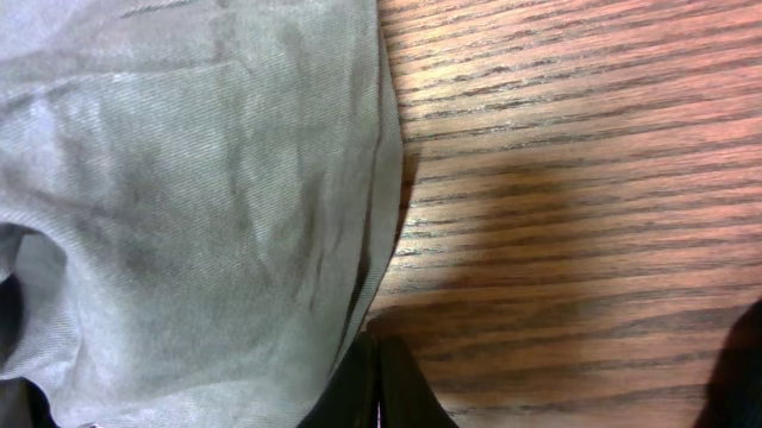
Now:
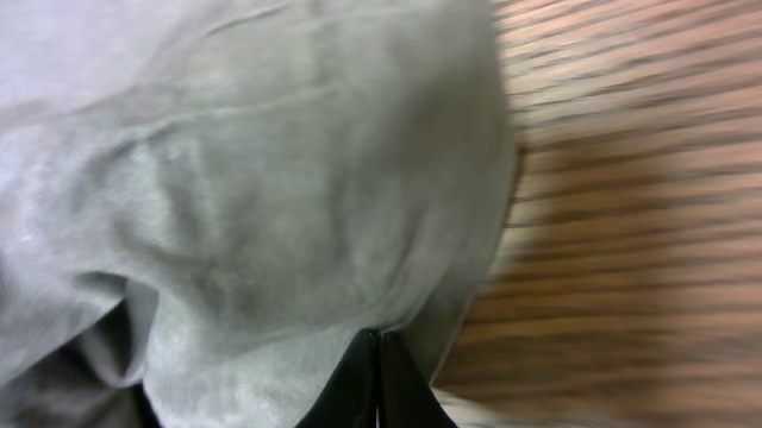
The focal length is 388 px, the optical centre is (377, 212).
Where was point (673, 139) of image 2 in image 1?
[531, 138]
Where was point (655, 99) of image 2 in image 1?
[517, 102]
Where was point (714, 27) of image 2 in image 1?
[561, 46]
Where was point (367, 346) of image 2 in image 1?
on the gripper
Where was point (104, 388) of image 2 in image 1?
out of view
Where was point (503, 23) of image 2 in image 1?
[395, 26]
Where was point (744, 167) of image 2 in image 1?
[583, 164]
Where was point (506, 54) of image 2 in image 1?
[398, 54]
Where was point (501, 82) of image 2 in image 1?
[393, 79]
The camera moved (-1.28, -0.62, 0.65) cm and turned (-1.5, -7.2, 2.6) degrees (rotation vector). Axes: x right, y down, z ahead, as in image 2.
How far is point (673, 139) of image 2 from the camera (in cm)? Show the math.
In image 1: (531, 138)
Lens distortion: small
Without the rotation = (531, 138) rotated by (1.5, 7.2, -2.6) degrees = (588, 114)
Parallax in x = 588 - 673 = -85 px
Pixels from centre = 588 - 377 = 211 px
Depth = (focal length * move right - pixels from centre * move ahead) / parallax = (388 * (-1.28) - 211 * 0.65) / (-85) = (-496.64 - 137.15) / (-85) = -633.79 / (-85) = 7.5 cm
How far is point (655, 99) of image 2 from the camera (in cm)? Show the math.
In image 1: (517, 102)
Lens distortion: small
Without the rotation = (517, 102) rotated by (1.5, 7.2, -2.6) degrees = (571, 77)
Parallax in x = 571 - 655 = -84 px
Pixels from centre = 571 - 377 = 194 px
Depth = (focal length * move right - pixels from centre * move ahead) / parallax = (388 * (-1.28) - 194 * 0.65) / (-84) = (-496.64 - 126.1) / (-84) = -622.74 / (-84) = 7.4 cm
